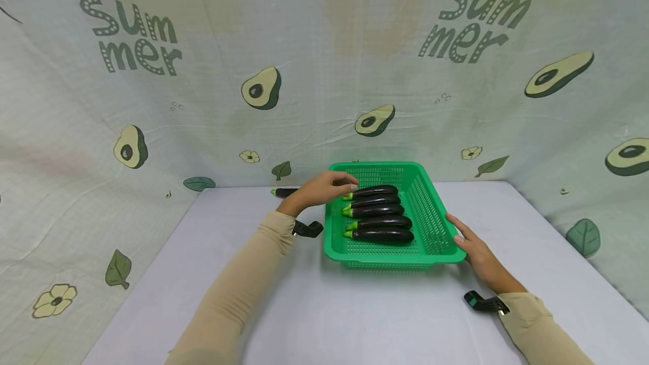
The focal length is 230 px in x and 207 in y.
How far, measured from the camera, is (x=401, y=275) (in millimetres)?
500

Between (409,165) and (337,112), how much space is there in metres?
0.266

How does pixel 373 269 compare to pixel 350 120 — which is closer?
pixel 373 269

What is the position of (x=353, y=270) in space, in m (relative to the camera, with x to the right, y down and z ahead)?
(0.067, 0.214, 0.509)

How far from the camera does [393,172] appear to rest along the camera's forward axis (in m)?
0.702

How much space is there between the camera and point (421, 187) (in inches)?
24.04

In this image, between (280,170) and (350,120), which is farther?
(280,170)

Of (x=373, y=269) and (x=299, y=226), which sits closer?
(x=299, y=226)

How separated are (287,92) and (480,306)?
0.606 metres

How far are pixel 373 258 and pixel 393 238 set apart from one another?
15.5cm

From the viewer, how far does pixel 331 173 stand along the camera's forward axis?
0.482 metres

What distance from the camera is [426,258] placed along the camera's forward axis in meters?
0.421

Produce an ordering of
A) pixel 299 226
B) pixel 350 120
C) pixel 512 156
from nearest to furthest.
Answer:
pixel 299 226 → pixel 350 120 → pixel 512 156

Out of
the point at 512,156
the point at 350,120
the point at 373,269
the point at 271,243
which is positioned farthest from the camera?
the point at 512,156

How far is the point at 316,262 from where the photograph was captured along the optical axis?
53.6 centimetres

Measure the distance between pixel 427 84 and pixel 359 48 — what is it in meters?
0.171

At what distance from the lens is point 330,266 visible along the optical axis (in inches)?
20.58

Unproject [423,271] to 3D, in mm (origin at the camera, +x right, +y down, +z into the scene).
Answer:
(217, 216, 506)

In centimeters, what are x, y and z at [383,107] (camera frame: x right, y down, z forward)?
(14.0, -19.4, 54.2)

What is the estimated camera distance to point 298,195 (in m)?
0.444

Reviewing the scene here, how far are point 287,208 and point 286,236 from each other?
0.187 feet

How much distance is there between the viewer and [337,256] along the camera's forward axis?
1.464 feet

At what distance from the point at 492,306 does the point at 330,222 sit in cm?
33.4
